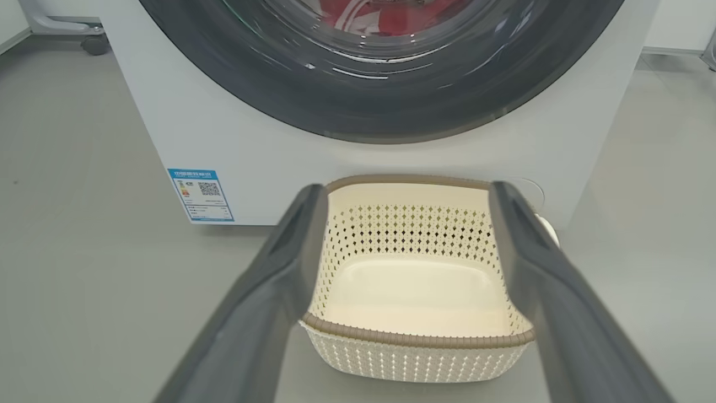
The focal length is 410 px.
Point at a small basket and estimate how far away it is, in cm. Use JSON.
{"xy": [413, 319], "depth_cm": 48.9}
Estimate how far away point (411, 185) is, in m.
0.50
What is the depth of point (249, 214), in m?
0.55
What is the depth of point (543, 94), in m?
0.43
